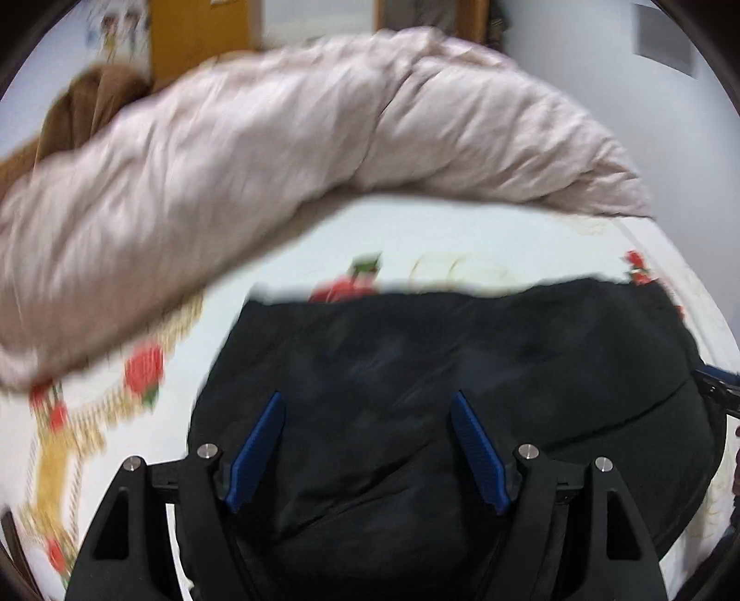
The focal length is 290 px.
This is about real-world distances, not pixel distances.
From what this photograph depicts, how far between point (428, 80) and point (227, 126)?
0.305 meters

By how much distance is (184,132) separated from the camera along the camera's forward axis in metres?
0.216

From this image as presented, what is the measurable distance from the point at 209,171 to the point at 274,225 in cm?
12.4

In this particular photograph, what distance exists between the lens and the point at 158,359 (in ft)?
0.789

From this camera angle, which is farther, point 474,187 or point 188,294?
point 474,187

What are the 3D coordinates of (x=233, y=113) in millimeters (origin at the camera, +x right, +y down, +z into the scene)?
(-147, -227, 229)

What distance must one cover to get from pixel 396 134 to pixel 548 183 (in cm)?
29.0

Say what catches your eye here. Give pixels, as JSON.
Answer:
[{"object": "black quilted padded jacket", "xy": [439, 378]}]

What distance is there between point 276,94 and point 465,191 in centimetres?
33.1

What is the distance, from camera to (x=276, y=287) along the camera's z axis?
30.1cm

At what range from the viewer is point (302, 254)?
0.336 m

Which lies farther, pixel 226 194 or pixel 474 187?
pixel 474 187

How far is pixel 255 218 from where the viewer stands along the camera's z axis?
0.979 ft

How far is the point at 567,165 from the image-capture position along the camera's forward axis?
36.7 cm

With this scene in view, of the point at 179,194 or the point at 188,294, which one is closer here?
the point at 179,194

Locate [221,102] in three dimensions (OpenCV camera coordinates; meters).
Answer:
(-0.173, -0.259, 0.235)

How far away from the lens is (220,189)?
24.5 centimetres

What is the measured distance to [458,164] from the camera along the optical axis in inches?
15.14
